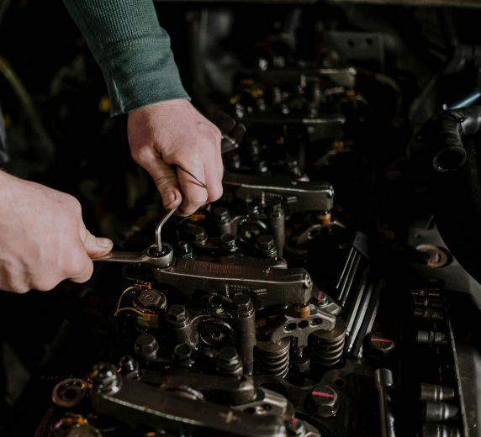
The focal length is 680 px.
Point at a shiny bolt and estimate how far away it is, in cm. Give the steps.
Pixel: (325, 401)
Edges: (318, 386), (331, 416)
Span in the image = √((331 − 318)² + (416 − 386)²) = 33 px
Actual span ≈ 3.5 cm
Distance = focal length × actual span ÷ span in the image = 680 × 3.5 ÷ 33 = 72.1 cm
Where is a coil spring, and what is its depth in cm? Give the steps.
Pixel: (328, 344)
Edges: (317, 364), (342, 320)
Span in the image = √((342 − 317)² + (364 − 320)²) = 51 px
Actual span ≈ 5.6 cm
Distance = focal length × actual span ÷ span in the image = 680 × 5.6 ÷ 51 = 74.7 cm
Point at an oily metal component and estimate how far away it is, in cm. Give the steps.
Pixel: (237, 281)
Edges: (151, 271), (311, 289)
Span in the image = √((311 − 151)² + (289 − 271)²) = 161 px
Actual span ≈ 17.1 cm
Distance = focal length × actual span ÷ span in the image = 680 × 17.1 ÷ 161 = 72.2 cm
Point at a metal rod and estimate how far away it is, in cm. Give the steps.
Pixel: (351, 278)
Edges: (341, 306), (359, 254)
Span in the image = √((359 − 341)² + (306 − 254)²) = 55 px
Actual span ≈ 6.6 cm
Distance = focal length × actual span ÷ span in the image = 680 × 6.6 ÷ 55 = 81.6 cm
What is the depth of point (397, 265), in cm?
85.2
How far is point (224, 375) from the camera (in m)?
0.661
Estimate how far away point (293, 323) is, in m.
0.731
